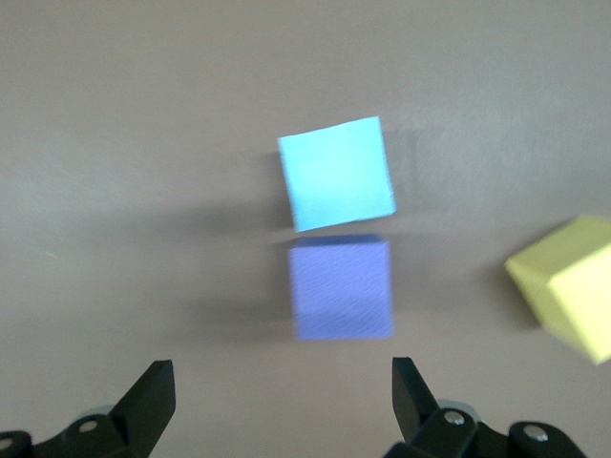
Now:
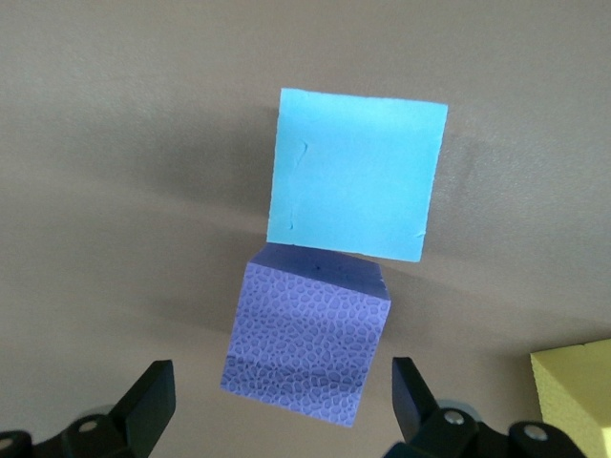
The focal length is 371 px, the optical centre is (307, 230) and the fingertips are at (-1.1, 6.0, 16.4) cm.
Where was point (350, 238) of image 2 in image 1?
[348, 211]
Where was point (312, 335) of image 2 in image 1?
[344, 282]
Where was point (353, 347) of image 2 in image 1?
[372, 282]
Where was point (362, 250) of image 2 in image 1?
[357, 217]
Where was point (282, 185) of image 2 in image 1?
[298, 194]
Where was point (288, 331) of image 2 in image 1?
[329, 285]
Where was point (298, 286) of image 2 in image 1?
[326, 254]
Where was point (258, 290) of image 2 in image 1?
[302, 264]
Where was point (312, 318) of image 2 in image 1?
[341, 271]
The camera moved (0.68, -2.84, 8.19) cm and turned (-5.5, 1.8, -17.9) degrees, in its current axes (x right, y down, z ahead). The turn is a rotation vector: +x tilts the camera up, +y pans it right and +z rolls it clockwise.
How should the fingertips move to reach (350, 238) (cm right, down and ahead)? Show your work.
Same point in image 1: (348, 211)
Lens distortion: small
With the camera's turn undone = (348, 211) rotated by (5.5, -1.8, 17.9) degrees = (346, 188)
Disparity in y = 188 − 238 = -50 px
Pixels from centre = 188 − 230 = -42 px
Depth = (focal length × move down − pixels from centre × move ahead) / disparity = (371 × (-2.84) − (-42) × 8.19) / (-50) = (-1053.64 − (-343.98)) / (-50) = -709.66 / (-50) = 14.2 cm
Right of the camera = (x − centre x) × depth / focal length = (350 − 307) × 14.2 / 371 = 1.6 cm
Down from the camera = (y − centre y) × depth / focal length = (238 − 230) × 14.2 / 371 = 0.3 cm
From the fingertips = (right, down, depth) − fingertips = (1.6, 0.3, 14.2) − (-1.1, 6.0, 16.4) = (2.7, -5.7, -2.2) cm
If I closed now, would that point be between the fingertips? no
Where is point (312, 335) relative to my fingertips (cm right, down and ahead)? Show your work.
Same point in image 1: (344, 282)
Lens distortion: small
With the camera's turn undone = (344, 282) rotated by (5.5, -1.8, 17.9) degrees = (320, 253)
Disparity in y = 253 − 335 = -82 px
Pixels from centre = 253 − 230 = 23 px
Depth = (focal length × move down − pixels from centre × move ahead) / disparity = (371 × (-2.84) − 23 × 8.19) / (-82) = (-1053.64 − 188.37) / (-82) = -1242.01 / (-82) = 15.1 cm
Right of the camera = (x − centre x) × depth / focal length = (312 − 307) × 15.1 / 371 = 0.2 cm
Down from the camera = (y − centre y) × depth / focal length = (335 − 230) × 15.1 / 371 = 4.3 cm
From the fingertips = (right, down, depth) − fingertips = (0.2, 4.3, 15.1) − (-1.1, 6.0, 16.4) = (1.3, -1.7, -1.3) cm
If I closed now, would that point be between the fingertips? no
